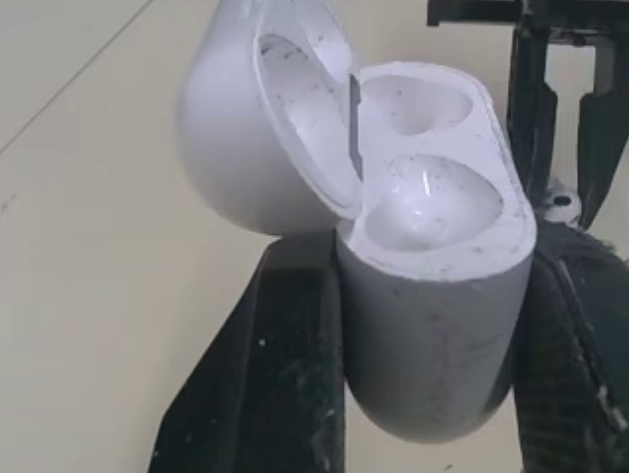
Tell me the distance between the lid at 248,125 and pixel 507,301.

3.1 cm

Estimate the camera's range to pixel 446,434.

8.9 cm

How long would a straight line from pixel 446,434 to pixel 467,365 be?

1.3 cm

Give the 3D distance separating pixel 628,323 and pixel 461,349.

1.7 cm

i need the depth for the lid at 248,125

7.8 cm

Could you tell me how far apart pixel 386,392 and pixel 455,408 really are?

0.8 cm

